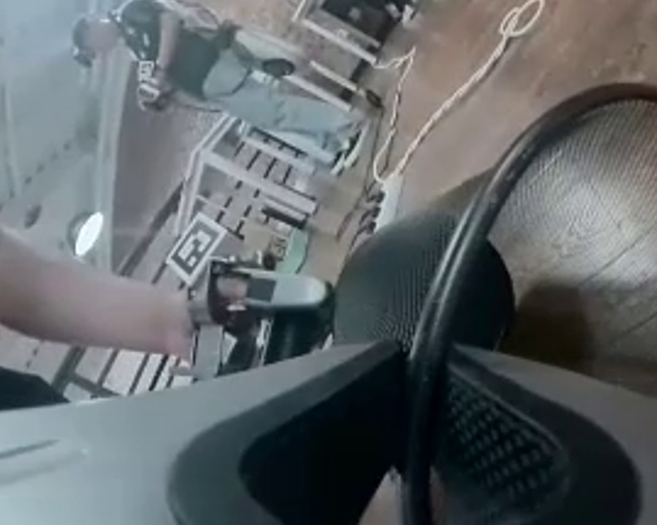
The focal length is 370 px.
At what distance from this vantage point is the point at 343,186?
1.497 meters

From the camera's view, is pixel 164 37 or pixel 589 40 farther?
pixel 164 37

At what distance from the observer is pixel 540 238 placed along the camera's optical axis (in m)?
0.346

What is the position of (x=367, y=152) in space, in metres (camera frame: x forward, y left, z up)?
(1.318, -0.137, 0.405)

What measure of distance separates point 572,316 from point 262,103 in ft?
4.806

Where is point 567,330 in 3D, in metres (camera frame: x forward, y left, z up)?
(0.279, -0.201, -0.069)

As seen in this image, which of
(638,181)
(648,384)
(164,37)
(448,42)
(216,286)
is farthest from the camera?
(164,37)

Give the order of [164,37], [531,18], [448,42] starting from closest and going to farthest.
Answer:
1. [531,18]
2. [448,42]
3. [164,37]

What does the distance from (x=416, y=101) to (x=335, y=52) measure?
248.6 cm

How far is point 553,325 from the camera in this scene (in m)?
0.297

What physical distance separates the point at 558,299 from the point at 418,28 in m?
1.666

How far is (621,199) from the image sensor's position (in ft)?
0.837

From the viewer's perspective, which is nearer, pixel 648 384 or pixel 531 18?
pixel 648 384

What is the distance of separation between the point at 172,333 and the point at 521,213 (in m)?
0.410

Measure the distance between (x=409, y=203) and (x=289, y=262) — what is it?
3.390ft

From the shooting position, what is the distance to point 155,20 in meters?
1.286

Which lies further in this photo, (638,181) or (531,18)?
(531,18)

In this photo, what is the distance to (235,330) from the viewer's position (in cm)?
39.2

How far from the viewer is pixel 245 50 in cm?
140.1

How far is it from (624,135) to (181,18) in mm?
1640

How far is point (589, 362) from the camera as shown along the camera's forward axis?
0.248 m

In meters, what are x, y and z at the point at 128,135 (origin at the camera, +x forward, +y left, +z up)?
(4.053, 2.402, 1.356)

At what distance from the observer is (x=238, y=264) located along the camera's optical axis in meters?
0.388
